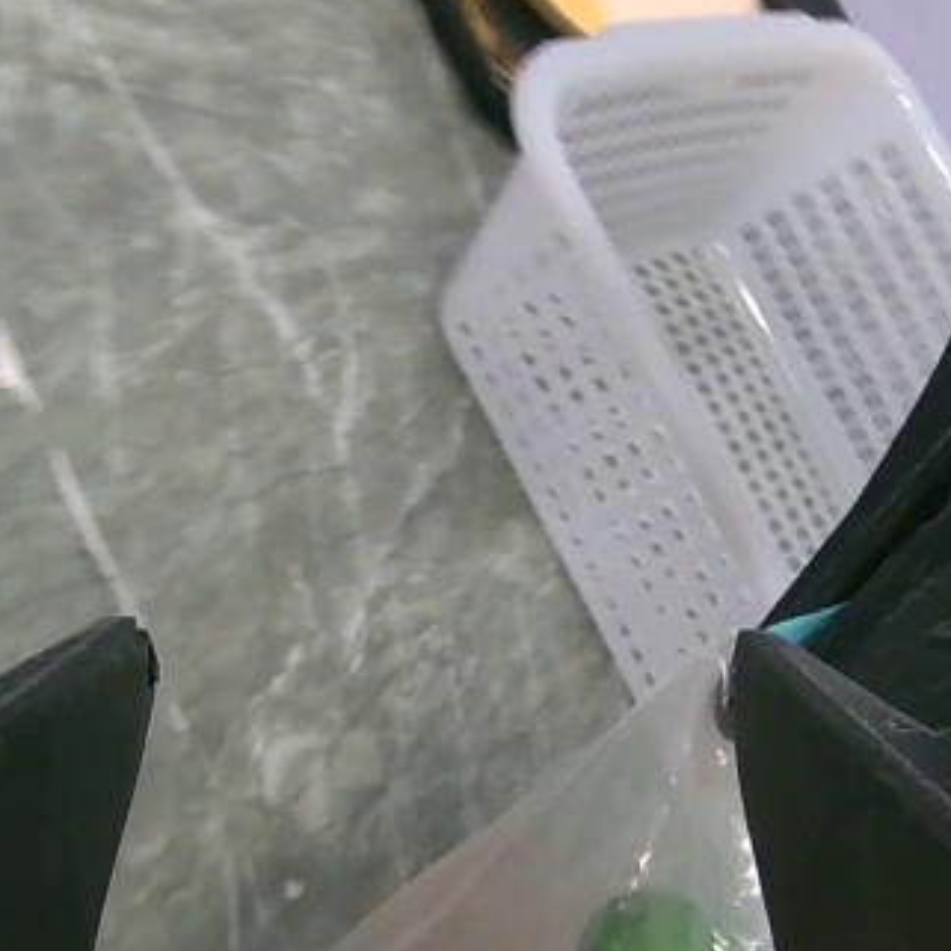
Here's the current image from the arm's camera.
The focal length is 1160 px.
* **the basket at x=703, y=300 left-right relation to gripper:** Right.
* **gripper advance to level with the basket:** 324 millimeters.
